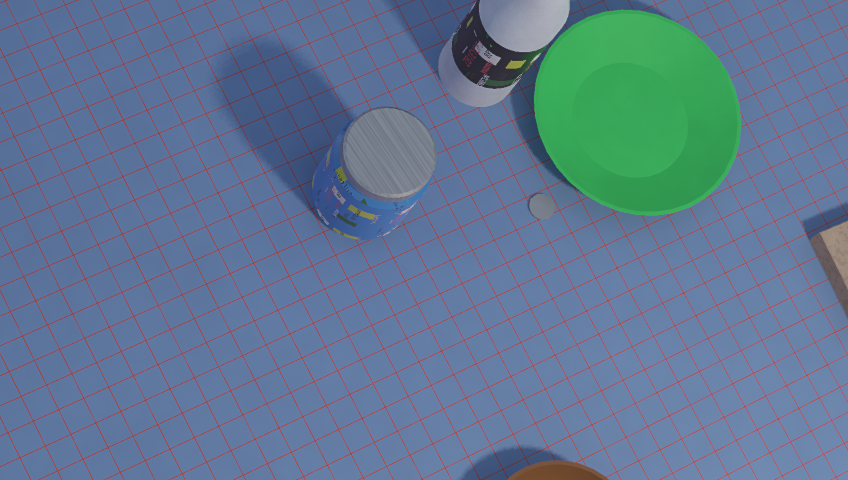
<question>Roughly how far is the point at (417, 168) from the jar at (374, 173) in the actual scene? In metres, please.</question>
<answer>About 0.03 meters.</answer>
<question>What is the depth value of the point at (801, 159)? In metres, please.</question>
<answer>About 1.88 meters.</answer>
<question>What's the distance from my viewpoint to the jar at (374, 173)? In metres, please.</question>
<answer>About 1.68 meters.</answer>
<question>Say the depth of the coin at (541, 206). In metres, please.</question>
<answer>About 1.82 meters.</answer>
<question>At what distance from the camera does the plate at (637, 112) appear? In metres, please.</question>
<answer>About 1.86 meters.</answer>
